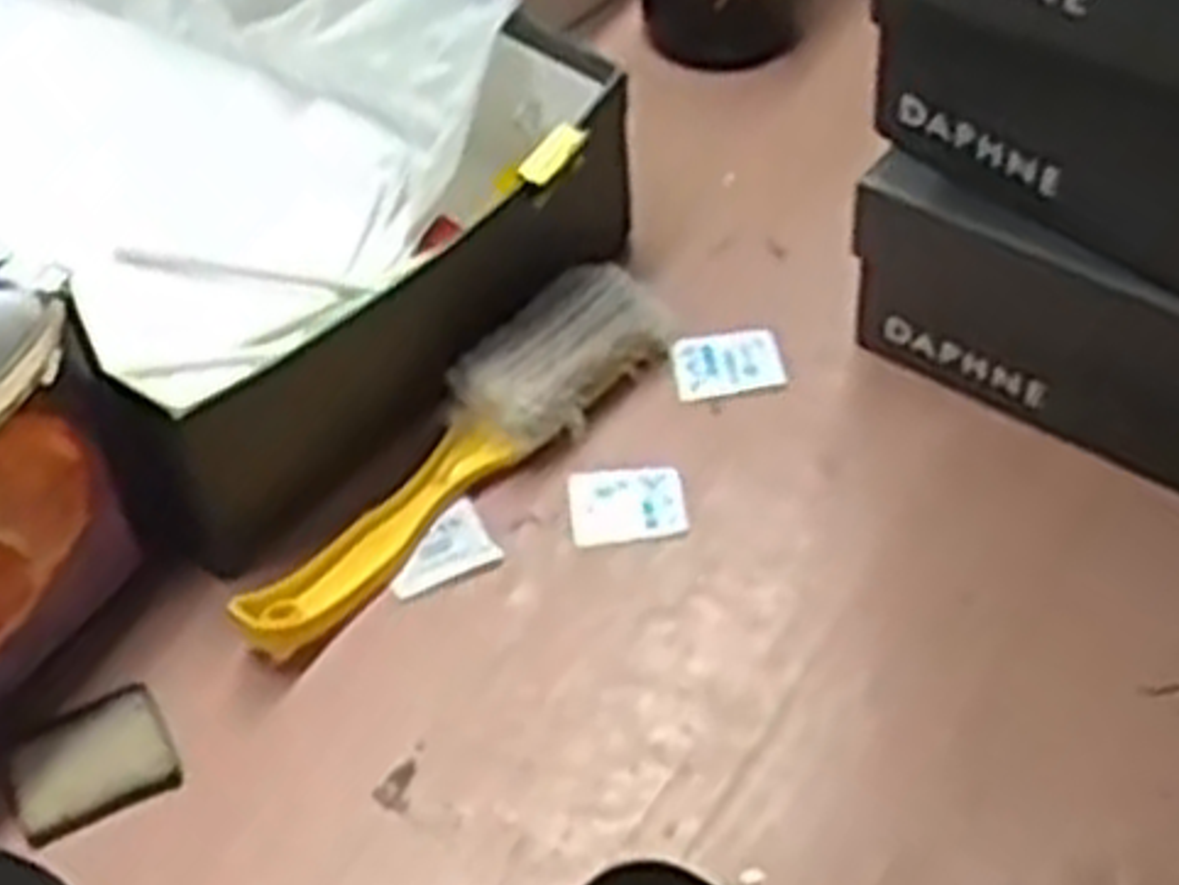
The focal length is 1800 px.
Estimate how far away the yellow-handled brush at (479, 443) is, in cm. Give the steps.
Opposite edges: (240, 631), (645, 290)
True size across the view ~ 21.5 cm
Size in the image = sqrt((645 - 240)**2 + (631 - 290)**2) = 529 px
Depth = focal length * true size / size in the image = 1800 * 21.5 / 529 = 73.2 cm
